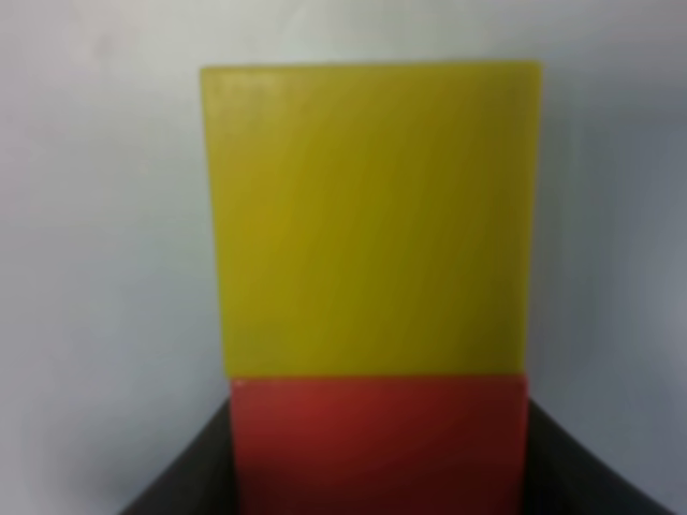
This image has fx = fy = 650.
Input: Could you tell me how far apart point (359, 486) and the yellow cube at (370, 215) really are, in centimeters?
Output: ~5 cm
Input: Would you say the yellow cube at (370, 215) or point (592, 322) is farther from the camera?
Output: point (592, 322)
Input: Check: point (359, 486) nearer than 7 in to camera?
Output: yes
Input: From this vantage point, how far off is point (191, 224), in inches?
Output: ~5 in
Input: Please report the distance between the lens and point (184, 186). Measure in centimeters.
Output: ~13 cm
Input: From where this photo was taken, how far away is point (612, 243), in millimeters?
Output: ~126 mm
